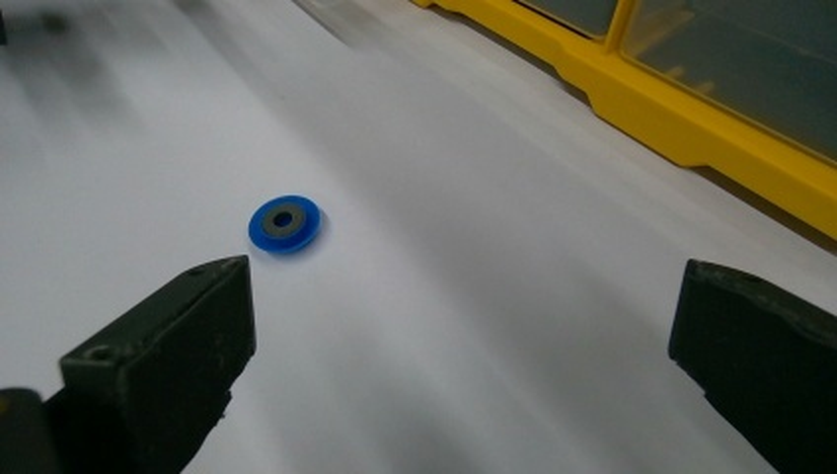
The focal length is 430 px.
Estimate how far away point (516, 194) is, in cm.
18.8
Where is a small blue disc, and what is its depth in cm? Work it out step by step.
Position in the image: (283, 228)
Opposite edges: (249, 224), (318, 224)
Size in the image = 318 - 249 = 69 px
True size ~ 2.9 cm
Distance = focal length * true size / size in the image = 430 * 2.9 / 69 = 18.1 cm
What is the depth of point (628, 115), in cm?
20.0
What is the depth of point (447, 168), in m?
0.198
